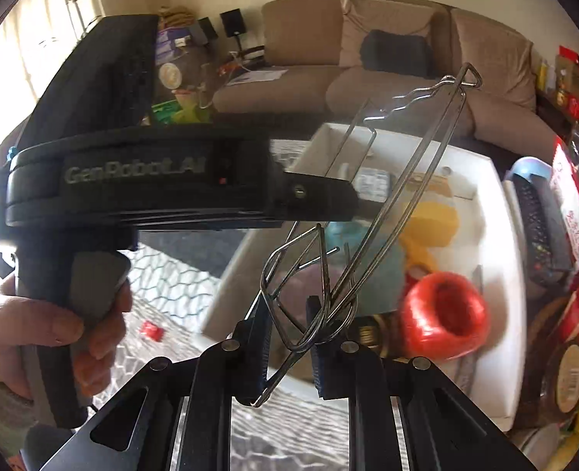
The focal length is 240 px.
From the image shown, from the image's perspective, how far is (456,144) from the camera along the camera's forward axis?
2.399 ft

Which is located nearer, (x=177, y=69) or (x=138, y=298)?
(x=138, y=298)

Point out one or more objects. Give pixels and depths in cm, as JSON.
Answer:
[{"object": "small red packet", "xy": [152, 329], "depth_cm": 30.0}]

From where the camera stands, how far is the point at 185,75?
4.333ft

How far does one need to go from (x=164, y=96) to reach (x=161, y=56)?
13.47 inches

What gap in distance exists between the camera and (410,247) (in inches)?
11.46

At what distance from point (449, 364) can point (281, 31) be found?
1678 mm

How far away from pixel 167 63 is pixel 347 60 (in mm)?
1250

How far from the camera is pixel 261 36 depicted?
124.3 centimetres

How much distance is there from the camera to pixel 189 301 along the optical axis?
326 mm

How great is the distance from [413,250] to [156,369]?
31.1cm

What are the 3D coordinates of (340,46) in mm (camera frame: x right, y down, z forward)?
(285, -1052, 995)

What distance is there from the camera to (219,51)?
1.38 metres

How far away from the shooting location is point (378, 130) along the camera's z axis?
351 millimetres

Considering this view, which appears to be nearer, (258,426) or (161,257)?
(258,426)

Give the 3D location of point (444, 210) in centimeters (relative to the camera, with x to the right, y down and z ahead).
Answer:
(21.3, -3.4, 27.6)

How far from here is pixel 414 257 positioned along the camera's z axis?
0.929ft

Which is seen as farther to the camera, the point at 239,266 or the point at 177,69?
the point at 177,69
